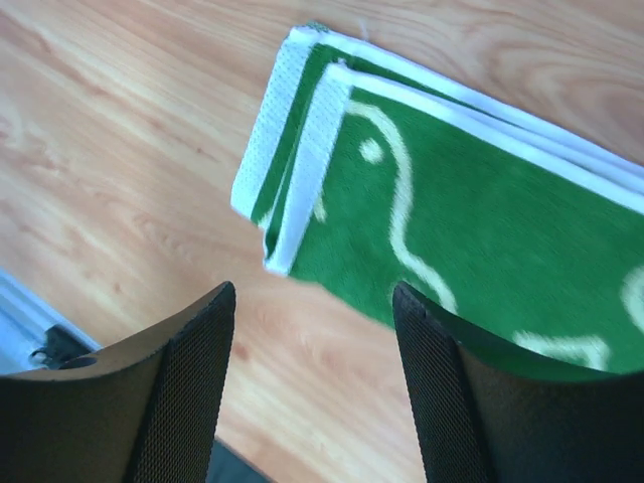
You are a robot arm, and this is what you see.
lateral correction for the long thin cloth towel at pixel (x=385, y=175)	0.036 m to the right
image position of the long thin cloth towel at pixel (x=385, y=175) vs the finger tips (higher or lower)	higher
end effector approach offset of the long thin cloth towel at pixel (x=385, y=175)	0.076 m
